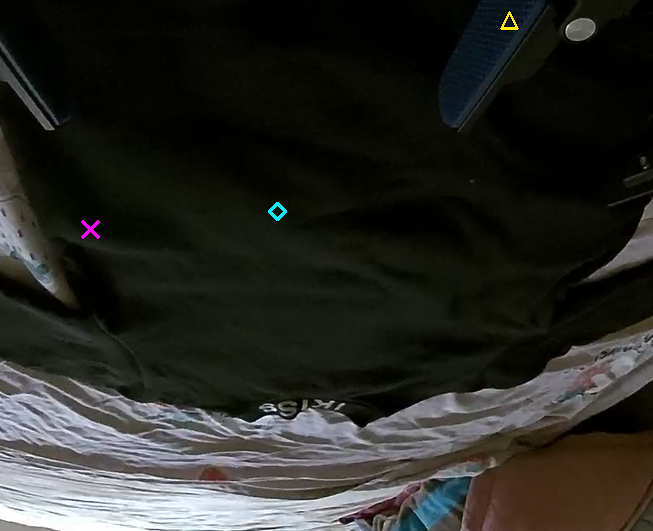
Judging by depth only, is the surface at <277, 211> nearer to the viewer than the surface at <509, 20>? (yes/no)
no
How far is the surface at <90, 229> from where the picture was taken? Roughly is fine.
24 centimeters
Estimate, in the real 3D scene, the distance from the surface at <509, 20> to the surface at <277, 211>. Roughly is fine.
18 centimeters
